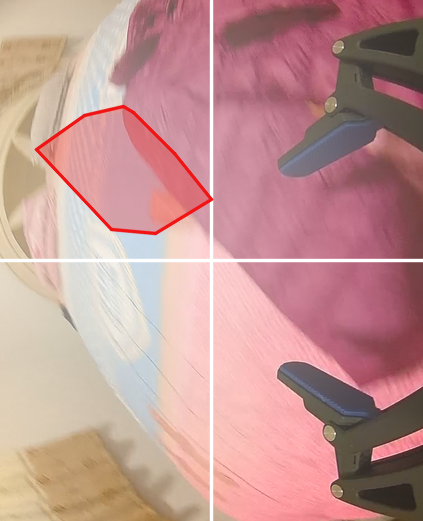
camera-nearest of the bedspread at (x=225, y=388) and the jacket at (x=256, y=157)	jacket
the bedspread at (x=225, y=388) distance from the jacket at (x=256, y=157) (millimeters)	270
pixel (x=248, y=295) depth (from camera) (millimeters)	235
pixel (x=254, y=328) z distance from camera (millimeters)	233
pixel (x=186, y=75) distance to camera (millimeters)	196
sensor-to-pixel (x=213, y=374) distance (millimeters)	291
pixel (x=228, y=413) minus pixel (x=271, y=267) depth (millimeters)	82
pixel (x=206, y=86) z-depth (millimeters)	192
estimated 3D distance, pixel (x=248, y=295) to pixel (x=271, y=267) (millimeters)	50
